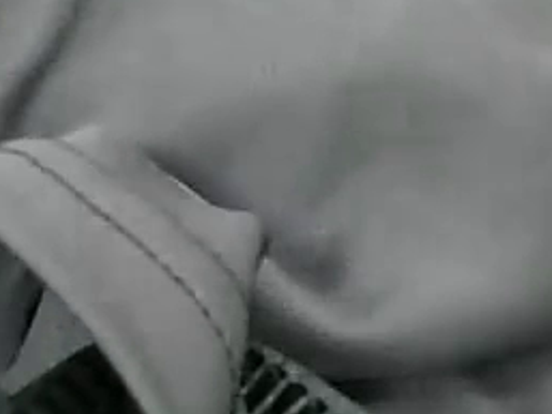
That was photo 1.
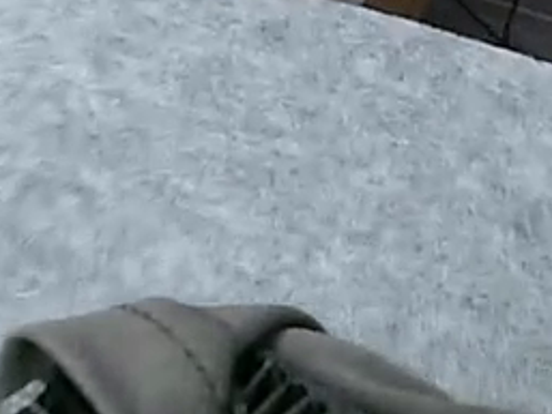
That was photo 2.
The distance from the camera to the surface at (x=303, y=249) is 0.274 m.
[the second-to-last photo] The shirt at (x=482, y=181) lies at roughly 0.158 m from the camera.
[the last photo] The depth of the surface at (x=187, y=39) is 0.309 m.
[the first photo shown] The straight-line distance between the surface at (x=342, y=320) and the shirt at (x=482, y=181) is 0.032 m.
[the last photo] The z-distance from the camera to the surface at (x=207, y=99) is 0.297 m.
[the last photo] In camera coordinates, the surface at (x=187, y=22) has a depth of 0.313 m.
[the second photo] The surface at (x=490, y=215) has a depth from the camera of 0.289 m.
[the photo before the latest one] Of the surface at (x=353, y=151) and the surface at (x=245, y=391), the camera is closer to the surface at (x=245, y=391).
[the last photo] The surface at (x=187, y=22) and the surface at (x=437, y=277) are 0.115 m apart.
